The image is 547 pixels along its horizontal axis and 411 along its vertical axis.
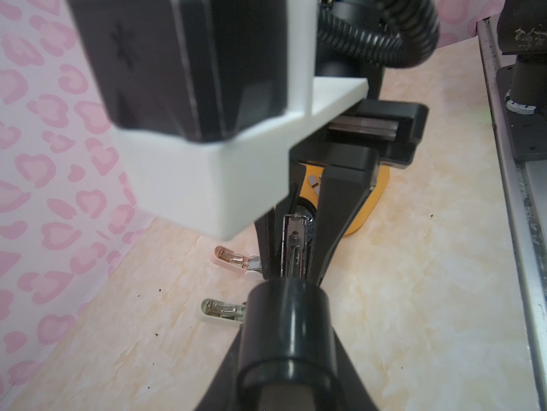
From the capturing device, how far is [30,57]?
1.607 feet

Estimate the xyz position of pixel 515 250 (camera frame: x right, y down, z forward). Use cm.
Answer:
(23.8, 4.2, 21.3)

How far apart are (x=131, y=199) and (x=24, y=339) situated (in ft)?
1.062

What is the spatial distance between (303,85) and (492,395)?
252 mm

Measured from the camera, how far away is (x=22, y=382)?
0.477 m

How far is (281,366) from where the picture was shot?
2.16 inches

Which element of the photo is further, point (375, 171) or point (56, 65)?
point (56, 65)

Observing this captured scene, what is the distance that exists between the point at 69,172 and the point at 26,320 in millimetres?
290

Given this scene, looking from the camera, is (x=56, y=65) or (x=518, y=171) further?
(x=56, y=65)

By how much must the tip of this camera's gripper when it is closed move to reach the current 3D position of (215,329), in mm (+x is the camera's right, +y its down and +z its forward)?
(-83, 110, 229)

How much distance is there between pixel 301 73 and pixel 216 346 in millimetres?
334

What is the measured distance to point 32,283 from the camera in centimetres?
49.0

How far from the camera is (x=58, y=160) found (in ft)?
1.710

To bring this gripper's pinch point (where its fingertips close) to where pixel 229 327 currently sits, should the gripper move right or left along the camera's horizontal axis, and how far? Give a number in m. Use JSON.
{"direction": "left", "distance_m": 0.062}

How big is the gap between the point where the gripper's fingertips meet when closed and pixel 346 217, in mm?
56

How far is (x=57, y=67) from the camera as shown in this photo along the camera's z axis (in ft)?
1.708

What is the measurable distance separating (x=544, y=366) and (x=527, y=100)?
28.0cm

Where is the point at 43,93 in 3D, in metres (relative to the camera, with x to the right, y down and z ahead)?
(-0.480, -0.219, 0.505)

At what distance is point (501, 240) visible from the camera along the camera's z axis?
0.724 feet

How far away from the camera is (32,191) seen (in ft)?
1.615

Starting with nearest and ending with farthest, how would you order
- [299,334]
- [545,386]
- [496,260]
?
[299,334] < [545,386] < [496,260]

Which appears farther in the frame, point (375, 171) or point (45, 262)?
point (45, 262)

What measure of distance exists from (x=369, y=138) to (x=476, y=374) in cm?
20.9

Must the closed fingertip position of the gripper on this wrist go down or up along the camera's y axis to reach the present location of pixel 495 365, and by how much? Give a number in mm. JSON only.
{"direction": "down", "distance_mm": 68}

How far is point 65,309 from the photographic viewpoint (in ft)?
1.736

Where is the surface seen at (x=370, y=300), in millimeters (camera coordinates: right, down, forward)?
(108, 98, 248)

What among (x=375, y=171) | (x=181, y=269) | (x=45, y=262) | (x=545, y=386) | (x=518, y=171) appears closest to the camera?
(x=375, y=171)
